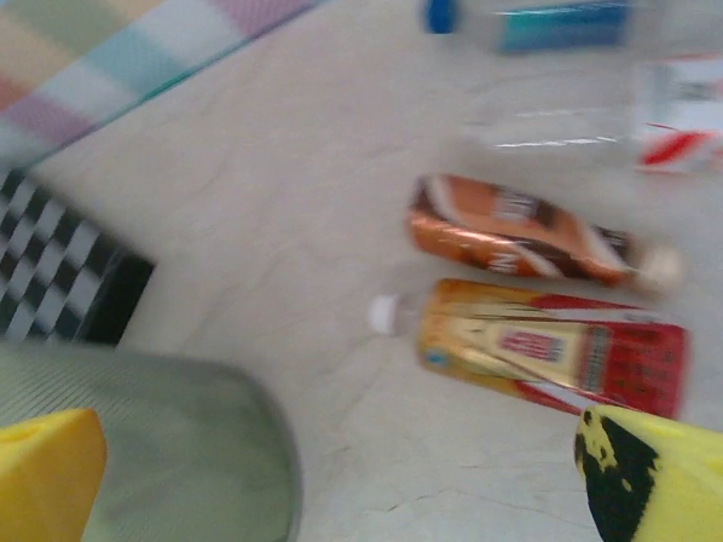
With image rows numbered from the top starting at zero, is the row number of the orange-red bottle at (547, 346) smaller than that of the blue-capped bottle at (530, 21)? No.
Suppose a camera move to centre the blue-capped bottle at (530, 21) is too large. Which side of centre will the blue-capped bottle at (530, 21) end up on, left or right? Left.
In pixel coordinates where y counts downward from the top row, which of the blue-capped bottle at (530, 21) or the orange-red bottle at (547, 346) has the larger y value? The orange-red bottle.
